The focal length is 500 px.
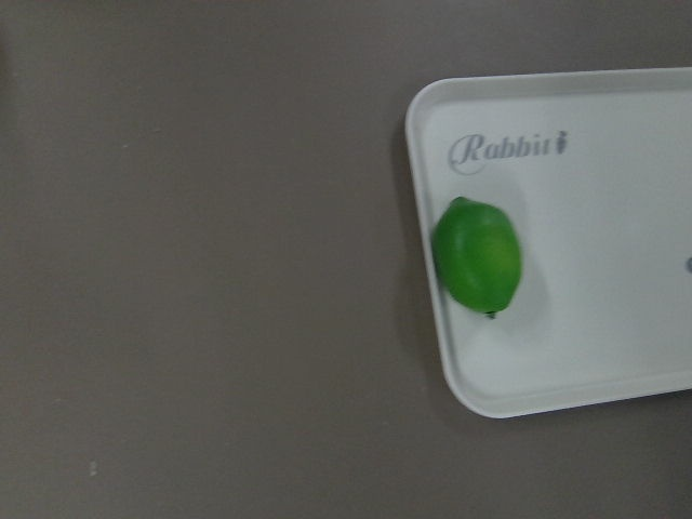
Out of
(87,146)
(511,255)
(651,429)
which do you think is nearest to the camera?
(511,255)

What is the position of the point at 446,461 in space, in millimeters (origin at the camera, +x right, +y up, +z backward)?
(62, -125, -315)

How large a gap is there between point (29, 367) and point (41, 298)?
39 millimetres

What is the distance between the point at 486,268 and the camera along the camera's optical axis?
28.2 centimetres

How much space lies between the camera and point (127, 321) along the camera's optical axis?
0.298 m

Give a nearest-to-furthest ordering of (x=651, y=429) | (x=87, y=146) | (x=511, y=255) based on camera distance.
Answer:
1. (x=511, y=255)
2. (x=87, y=146)
3. (x=651, y=429)

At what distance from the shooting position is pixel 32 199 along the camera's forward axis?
0.977 ft

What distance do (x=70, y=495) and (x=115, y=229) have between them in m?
0.154

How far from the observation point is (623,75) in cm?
35.1

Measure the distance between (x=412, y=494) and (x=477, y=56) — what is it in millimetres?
292

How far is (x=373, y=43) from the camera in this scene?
1.108ft

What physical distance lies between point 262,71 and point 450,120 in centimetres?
12.8

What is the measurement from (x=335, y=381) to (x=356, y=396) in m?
0.016

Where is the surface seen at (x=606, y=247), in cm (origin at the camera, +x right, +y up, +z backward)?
(17.7, 1.1, -34.4)

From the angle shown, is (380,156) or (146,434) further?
(380,156)

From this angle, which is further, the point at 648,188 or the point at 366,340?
the point at 648,188

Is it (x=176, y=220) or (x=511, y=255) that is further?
(x=176, y=220)

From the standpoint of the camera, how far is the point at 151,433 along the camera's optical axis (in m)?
0.294

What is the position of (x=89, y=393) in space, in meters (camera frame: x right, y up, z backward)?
(-0.149, -0.076, -0.291)

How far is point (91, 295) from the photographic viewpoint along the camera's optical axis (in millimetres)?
297

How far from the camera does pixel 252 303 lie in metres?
0.309

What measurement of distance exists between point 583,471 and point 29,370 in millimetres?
346

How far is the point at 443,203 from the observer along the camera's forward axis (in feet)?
1.087
